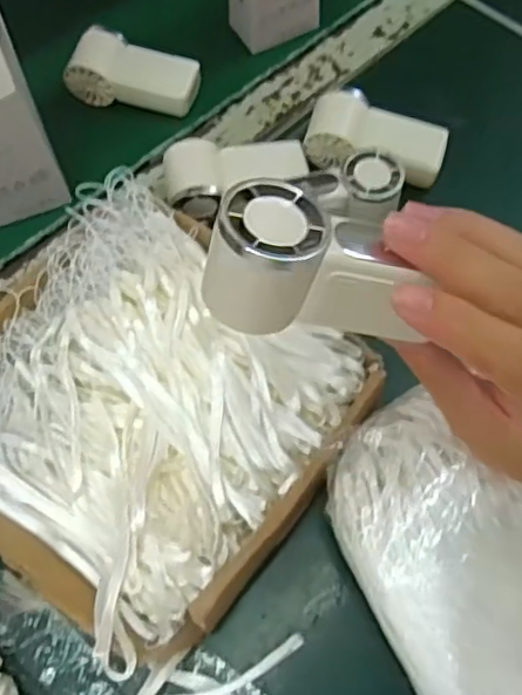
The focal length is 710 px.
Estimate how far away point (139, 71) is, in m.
0.518
